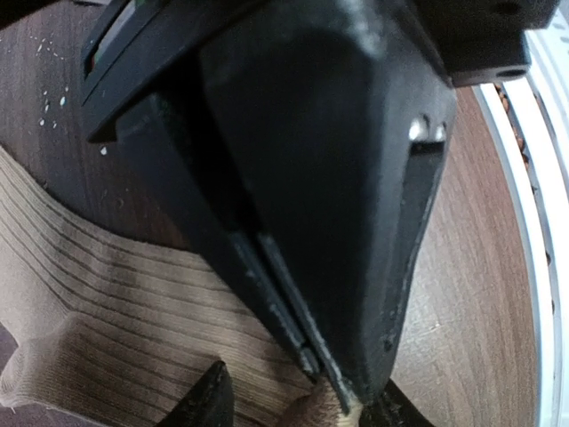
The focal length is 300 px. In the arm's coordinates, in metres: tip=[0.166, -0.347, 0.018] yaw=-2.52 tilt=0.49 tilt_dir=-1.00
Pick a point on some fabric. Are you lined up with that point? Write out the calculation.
Fabric: pixel (117, 320)
Spot straight below the gripper: (294, 365)
Error right in the picture ~ -0.071 m
Error up in the picture ~ 0.014 m
Picture right, in the arm's axes = (cos(yaw), sin(yaw)) = (cos(-2.52), sin(-2.52)) = (-0.813, -0.582)
Picture up, in the arm's axes = (-sin(yaw), cos(yaw)) = (0.582, -0.813)
Move = error right * picture right + error up * picture up = -0.071 * (-0.813, -0.582) + 0.014 * (0.582, -0.813) = (0.066, 0.030) m
New position = tip + move = (0.166, -0.347) + (0.066, 0.030) = (0.232, -0.317) m
Length of the move = sqrt(0.066**2 + 0.030**2) = 0.072 m
Lined up (within 0.02 m)? 0.072 >= 0.02, so no
